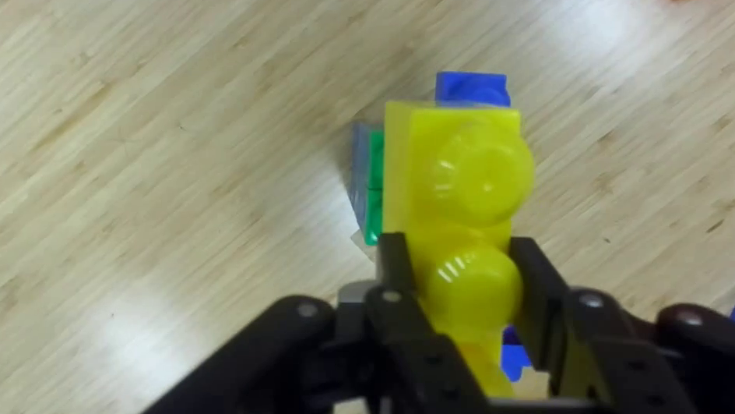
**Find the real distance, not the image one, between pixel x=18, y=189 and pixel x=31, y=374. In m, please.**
I get 0.15 m.

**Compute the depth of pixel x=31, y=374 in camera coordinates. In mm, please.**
Approximately 451 mm.

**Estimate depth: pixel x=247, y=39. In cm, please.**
Its depth is about 41 cm.

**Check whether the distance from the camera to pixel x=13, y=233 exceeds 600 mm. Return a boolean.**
False

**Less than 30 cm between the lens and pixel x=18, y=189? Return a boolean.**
False

